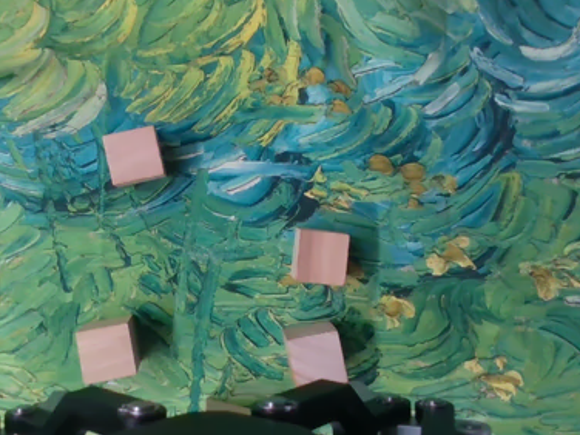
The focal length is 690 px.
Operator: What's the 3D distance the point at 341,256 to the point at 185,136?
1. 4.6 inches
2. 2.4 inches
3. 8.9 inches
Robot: 1
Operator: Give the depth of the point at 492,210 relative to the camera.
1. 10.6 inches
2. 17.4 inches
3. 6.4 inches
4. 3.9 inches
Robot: 2
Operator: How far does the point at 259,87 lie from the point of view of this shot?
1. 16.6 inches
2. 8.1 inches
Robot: 1
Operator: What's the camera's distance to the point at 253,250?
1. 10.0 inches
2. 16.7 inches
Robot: 2
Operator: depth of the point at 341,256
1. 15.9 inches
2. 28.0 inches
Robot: 1
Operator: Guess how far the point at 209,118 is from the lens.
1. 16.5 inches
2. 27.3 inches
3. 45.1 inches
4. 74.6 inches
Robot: 1
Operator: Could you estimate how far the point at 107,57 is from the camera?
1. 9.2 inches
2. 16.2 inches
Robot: 2
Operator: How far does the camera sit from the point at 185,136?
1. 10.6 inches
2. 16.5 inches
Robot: 2
